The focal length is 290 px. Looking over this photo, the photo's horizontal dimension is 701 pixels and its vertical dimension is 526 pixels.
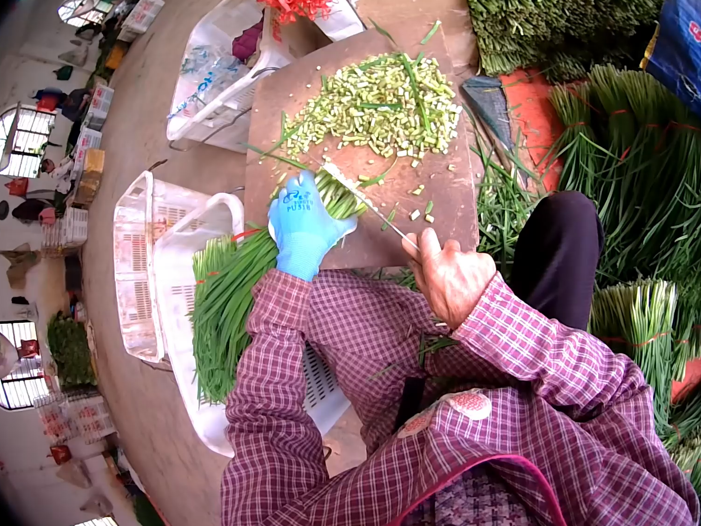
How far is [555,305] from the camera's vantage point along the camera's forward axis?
31.4 cm

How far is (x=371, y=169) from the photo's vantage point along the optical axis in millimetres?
403

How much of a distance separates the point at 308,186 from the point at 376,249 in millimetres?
130

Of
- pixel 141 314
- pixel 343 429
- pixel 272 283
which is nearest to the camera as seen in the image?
pixel 272 283

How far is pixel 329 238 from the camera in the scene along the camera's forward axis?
1.158ft

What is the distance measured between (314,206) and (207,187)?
3.516ft

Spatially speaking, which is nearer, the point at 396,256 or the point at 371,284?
the point at 396,256

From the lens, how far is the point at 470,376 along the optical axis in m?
0.385

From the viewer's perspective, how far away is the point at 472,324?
0.239 metres

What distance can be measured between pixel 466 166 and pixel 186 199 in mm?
1015

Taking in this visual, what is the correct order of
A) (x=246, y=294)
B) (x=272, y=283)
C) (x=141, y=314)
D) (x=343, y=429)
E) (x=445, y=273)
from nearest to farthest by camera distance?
(x=445, y=273)
(x=272, y=283)
(x=246, y=294)
(x=343, y=429)
(x=141, y=314)

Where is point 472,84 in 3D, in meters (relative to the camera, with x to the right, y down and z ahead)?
(0.340, -0.506, 0.639)

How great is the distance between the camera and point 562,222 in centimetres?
29.3

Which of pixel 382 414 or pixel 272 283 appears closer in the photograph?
pixel 272 283

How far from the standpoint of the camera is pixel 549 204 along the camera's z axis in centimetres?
31.2

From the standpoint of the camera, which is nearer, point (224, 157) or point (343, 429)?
point (343, 429)

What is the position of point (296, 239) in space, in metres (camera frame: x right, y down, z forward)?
(-0.064, -0.028, 0.334)

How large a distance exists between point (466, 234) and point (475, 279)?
10.2 cm

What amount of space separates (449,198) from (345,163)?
6.73 inches

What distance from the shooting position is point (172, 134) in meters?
0.712

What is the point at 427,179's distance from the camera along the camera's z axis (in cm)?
36.1

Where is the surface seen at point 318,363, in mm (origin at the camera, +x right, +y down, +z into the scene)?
(-83, 250, 682)

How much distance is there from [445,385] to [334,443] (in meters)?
0.663
